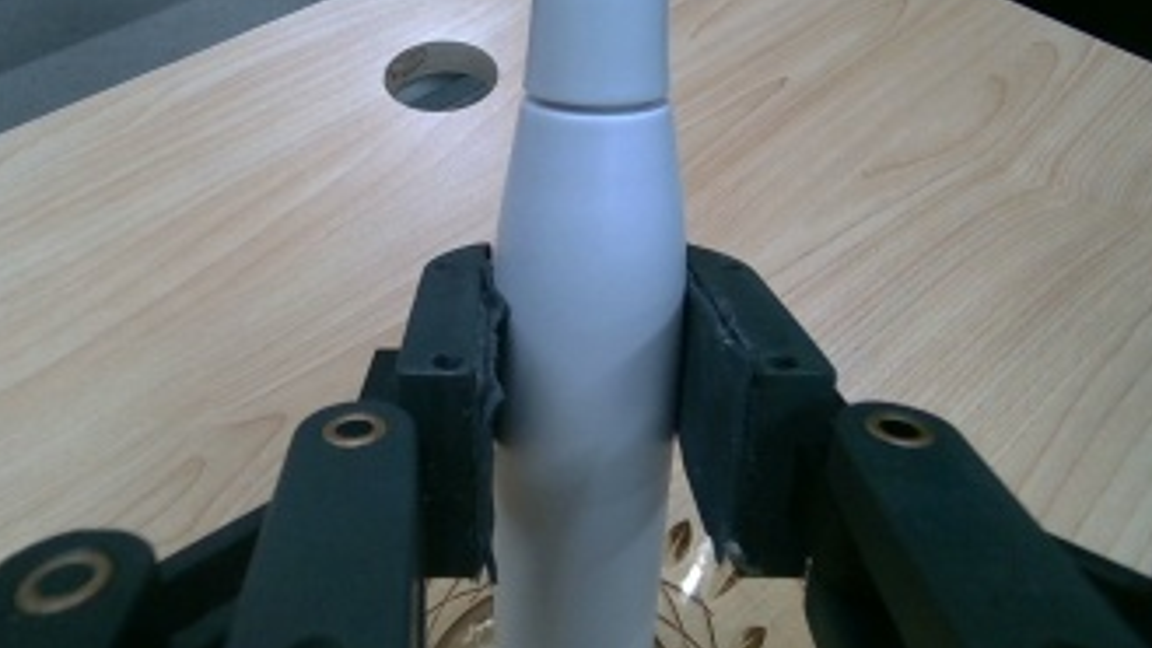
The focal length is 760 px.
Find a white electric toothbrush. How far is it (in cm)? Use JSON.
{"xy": [590, 250], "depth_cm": 8.8}
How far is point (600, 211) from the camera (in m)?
0.087
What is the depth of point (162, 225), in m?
0.276
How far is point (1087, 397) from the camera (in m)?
0.228
